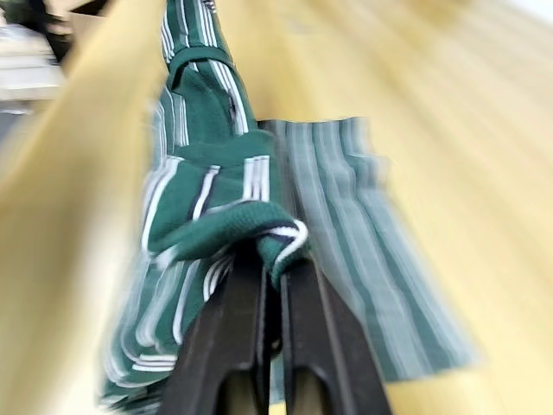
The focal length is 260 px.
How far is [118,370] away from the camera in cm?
14.5

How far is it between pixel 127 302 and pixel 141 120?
0.218 m

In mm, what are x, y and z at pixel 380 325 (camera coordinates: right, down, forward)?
(76, 74, 193)

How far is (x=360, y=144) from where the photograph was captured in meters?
0.320

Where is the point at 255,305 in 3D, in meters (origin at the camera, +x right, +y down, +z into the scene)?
(-0.005, 0.019, 0.061)

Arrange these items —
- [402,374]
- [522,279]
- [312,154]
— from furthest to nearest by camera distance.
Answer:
[312,154] > [522,279] > [402,374]

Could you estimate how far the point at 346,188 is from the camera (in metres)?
0.272

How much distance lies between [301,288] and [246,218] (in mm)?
24

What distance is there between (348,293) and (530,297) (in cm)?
15.5

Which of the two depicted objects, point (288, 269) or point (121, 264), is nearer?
point (288, 269)

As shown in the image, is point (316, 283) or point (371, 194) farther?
point (371, 194)

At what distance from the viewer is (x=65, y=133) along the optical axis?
30.0cm

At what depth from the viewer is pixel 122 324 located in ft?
0.583

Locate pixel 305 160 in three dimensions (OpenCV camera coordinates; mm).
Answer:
(33, -73, 296)

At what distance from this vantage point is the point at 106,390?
0.154 m

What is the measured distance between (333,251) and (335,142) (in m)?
0.156

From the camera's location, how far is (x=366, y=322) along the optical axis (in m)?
0.193

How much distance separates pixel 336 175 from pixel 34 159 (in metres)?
0.318

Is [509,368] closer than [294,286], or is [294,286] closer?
[294,286]

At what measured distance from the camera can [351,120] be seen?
35.1 cm

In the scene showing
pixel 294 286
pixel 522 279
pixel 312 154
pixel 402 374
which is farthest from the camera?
pixel 312 154

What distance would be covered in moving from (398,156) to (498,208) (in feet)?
0.372

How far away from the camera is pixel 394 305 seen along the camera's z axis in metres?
0.202
